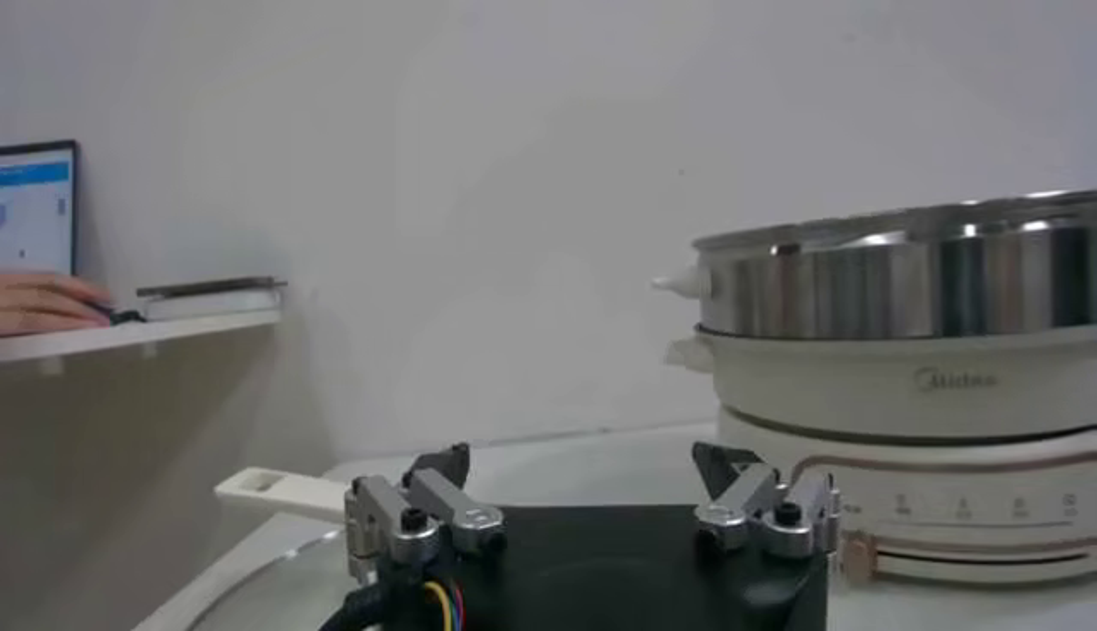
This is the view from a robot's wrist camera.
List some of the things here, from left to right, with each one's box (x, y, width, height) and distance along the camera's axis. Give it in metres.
laptop: [0, 141, 79, 133], 0.754 m
white electric cooker: [655, 192, 442, 391], 0.308 m
stainless steel steamer pot: [694, 192, 403, 148], 0.292 m

